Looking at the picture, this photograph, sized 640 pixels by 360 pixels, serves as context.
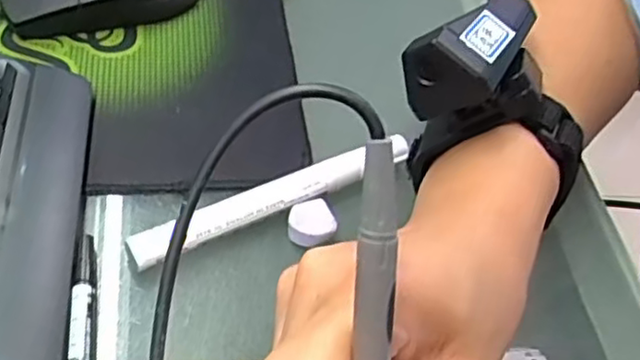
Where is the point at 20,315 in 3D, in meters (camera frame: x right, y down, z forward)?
(-0.111, 0.050, 0.240)

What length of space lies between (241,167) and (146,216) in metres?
0.050

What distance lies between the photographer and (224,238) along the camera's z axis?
0.296 meters

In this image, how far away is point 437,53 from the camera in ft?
0.836

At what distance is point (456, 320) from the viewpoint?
0.657 ft

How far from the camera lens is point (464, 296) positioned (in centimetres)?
20.6

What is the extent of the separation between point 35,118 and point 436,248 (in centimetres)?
19.4

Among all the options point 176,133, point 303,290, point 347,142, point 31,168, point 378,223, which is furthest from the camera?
point 347,142

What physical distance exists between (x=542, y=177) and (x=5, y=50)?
27.7 centimetres

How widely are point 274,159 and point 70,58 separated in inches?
5.03

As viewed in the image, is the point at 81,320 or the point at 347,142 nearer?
the point at 81,320

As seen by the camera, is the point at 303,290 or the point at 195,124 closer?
the point at 303,290

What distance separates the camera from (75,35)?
366mm

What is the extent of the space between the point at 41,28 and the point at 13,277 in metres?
0.165

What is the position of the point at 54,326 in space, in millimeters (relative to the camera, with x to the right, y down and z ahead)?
(-100, 55, 246)

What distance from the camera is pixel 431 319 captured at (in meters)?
0.195

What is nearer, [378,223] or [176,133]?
[378,223]

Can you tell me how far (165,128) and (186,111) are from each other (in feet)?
0.048

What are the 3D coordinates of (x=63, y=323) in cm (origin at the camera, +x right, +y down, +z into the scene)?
(-9.8, 5.5, 24.8)

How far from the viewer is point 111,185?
304 mm

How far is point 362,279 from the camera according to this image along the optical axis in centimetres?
16.7

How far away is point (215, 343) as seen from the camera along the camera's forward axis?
10.42 inches

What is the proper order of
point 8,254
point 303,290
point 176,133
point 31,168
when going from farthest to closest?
point 176,133, point 31,168, point 8,254, point 303,290
